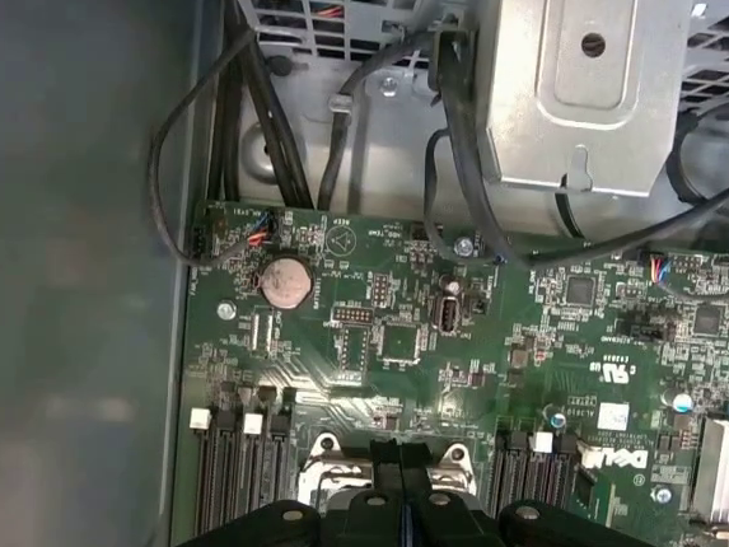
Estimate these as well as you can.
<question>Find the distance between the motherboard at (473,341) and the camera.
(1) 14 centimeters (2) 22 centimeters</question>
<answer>2</answer>
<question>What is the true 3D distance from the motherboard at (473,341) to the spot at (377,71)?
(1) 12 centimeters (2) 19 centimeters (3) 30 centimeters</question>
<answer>1</answer>
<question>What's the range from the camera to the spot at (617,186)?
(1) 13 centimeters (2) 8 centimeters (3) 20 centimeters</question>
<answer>1</answer>
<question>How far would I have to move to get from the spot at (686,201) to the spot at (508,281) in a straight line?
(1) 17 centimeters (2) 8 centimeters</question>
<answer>2</answer>
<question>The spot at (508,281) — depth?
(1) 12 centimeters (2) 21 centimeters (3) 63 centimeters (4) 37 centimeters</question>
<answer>2</answer>
